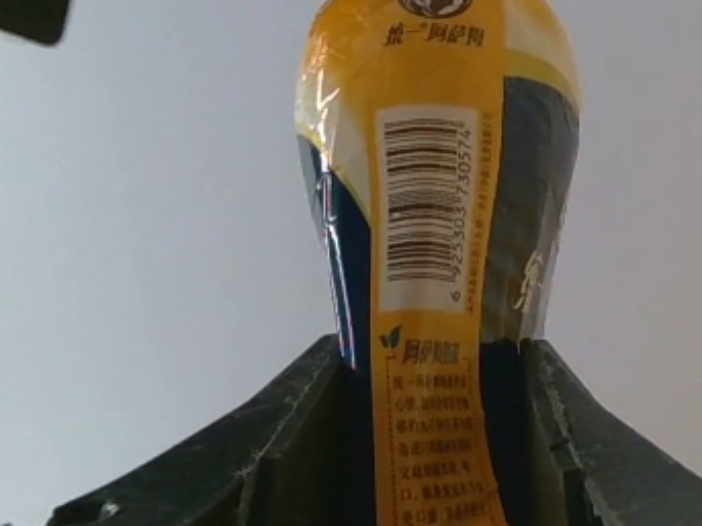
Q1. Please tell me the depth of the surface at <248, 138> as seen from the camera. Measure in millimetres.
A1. About 709mm.

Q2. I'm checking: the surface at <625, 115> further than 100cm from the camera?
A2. No.

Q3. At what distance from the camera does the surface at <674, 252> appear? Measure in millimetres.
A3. About 603mm.

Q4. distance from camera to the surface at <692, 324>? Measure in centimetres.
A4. About 60.0cm.

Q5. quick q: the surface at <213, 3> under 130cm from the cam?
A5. Yes.

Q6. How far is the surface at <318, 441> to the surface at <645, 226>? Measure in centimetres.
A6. About 57.0cm.

